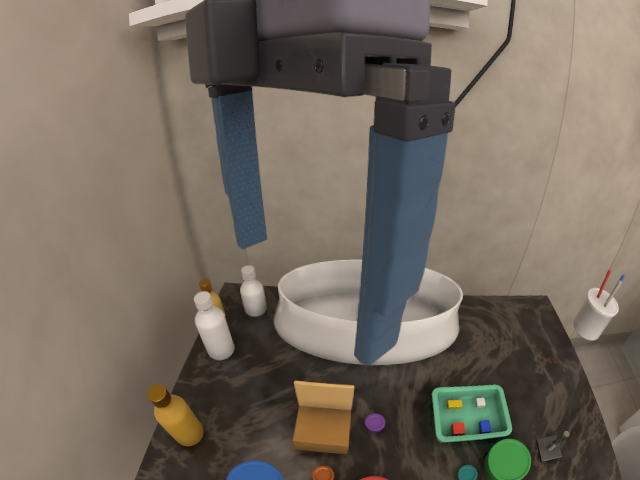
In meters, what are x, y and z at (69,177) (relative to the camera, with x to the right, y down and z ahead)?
(-0.635, -0.158, 0.630)

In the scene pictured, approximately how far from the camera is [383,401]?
60.7cm

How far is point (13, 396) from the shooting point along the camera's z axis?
41.7cm

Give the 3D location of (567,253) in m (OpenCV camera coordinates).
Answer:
(1.117, 0.061, 1.149)

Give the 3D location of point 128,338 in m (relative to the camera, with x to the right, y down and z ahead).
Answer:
(-0.628, 0.323, 0.891)

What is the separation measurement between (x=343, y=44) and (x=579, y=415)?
2.803 feet

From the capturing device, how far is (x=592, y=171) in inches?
36.72

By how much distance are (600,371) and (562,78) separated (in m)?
1.664

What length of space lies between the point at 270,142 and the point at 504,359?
0.975m

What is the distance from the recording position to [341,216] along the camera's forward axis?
1.196 m

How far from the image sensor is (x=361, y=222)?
3.936 feet

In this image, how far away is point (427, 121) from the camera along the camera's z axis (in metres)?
0.089

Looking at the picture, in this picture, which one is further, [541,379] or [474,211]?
[474,211]

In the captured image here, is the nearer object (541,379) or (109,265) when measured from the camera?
(541,379)

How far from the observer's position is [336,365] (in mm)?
692

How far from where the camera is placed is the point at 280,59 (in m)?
0.104

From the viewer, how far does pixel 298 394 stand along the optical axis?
0.520 metres

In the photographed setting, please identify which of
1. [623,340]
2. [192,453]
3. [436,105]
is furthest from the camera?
[623,340]

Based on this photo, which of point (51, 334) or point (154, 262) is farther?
point (154, 262)

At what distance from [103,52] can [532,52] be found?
1.315 m

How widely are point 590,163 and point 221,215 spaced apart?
150.9 centimetres

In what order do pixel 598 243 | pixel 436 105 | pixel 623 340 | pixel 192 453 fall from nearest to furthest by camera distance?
1. pixel 436 105
2. pixel 192 453
3. pixel 598 243
4. pixel 623 340

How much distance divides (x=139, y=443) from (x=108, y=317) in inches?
19.90
